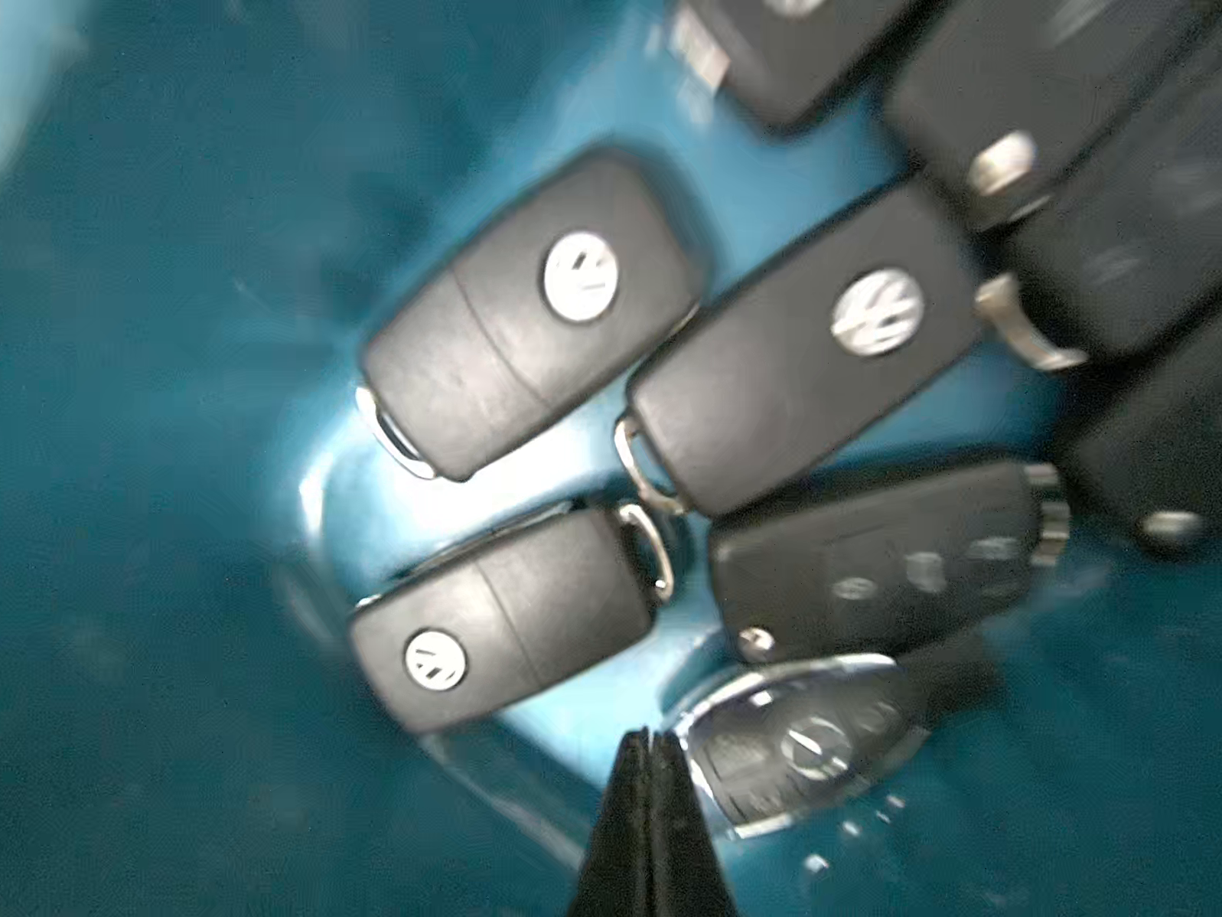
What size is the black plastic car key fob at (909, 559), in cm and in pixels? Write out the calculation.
Actual size ≈ 6.3 cm
Edge pixels: (720, 607), (1068, 519)
Size in the image = sqrt((1068 - 720)^2 + (607 - 519)^2) = 359 px
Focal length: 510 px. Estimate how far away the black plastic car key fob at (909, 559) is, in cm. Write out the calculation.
Distance = focal length * actual size / size in the image = 510 * 6.3 / 359 = 8.9 cm
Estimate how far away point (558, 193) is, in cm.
7.6
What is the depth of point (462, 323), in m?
0.08
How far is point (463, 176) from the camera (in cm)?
8.4
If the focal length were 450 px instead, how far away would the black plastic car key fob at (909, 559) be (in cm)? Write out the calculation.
Distance = focal length * actual size / size in the image = 450 * 6.3 / 359 = 7.9 cm
